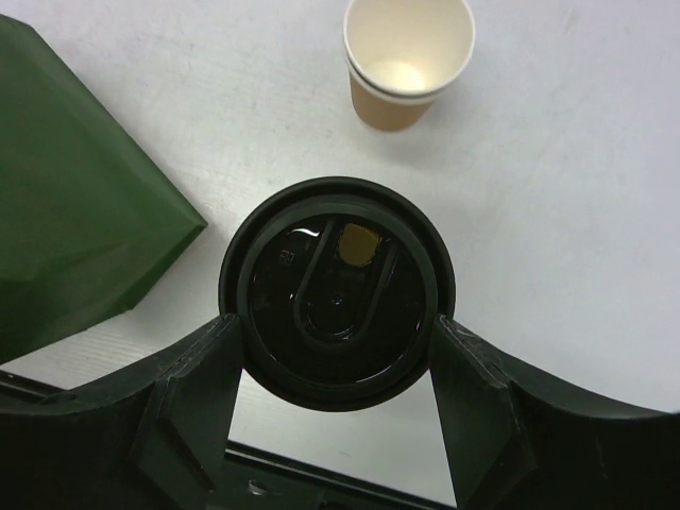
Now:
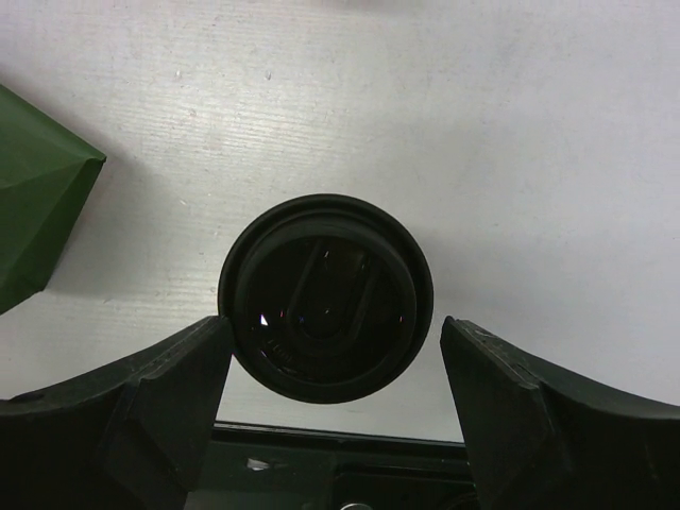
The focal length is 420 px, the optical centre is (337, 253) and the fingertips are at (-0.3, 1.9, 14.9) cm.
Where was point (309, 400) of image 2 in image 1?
[316, 405]
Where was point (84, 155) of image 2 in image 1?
[195, 221]
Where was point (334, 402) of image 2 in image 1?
[342, 408]
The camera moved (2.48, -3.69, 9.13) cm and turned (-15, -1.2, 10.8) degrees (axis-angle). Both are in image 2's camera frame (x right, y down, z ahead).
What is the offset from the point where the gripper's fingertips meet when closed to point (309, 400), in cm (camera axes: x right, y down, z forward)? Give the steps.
Same point in image 1: (316, 405)
Lens distortion: small
With the camera's turn undone = (316, 405) rotated by (15, 1.2, -10.8) degrees = (343, 290)
Parallax in y = 290 − 400 = -110 px
Pixels from centre = 290 − 253 = 37 px
Depth = (focal length × move down − pixels from centre × move ahead) ÷ parallax = (420 × (-3.69) − 37 × 9.13) ÷ (-110) = (-1549.8 − 337.81) ÷ (-110) = -1887.61 ÷ (-110) = 17.2 cm
Right of the camera = (x − centre x) × depth ÷ focal length = (309 − 337) × 17.2 ÷ 420 = -1.1 cm
Down from the camera = (y − centre y) × depth ÷ focal length = (400 − 253) × 17.2 ÷ 420 = 6.0 cm
From the fingertips = (right, down, depth) − fingertips = (-1.1, 6.0, 17.2) − (-0.3, 1.9, 14.9) = (-0.8, 4.1, 2.3) cm
Between the fingers? no
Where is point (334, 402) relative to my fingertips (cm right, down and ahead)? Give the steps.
Same point in image 1: (342, 408)
Lens distortion: small
With the camera's turn undone = (342, 408) rotated by (15, 1.2, -10.8) degrees = (368, 288)
Parallax in y = 288 − 402 = -114 px
Pixels from centre = 288 − 253 = 35 px
Depth = (focal length × move down − pixels from centre × move ahead) ÷ parallax = (420 × (-3.69) − 35 × 9.13) ÷ (-114) = (-1549.8 − 319.55) ÷ (-114) = -1869.35 ÷ (-114) = 16.4 cm
Right of the camera = (x − centre x) × depth ÷ focal length = (334 − 337) × 16.4 ÷ 420 = -0.1 cm
Down from the camera = (y − centre y) × depth ÷ focal length = (402 − 253) × 16.4 ÷ 420 = 5.8 cm
From the fingertips = (right, down, depth) − fingertips = (-0.1, 5.8, 16.4) − (-0.3, 1.9, 14.9) = (0.2, 3.9, 1.5) cm
Between the fingers? no
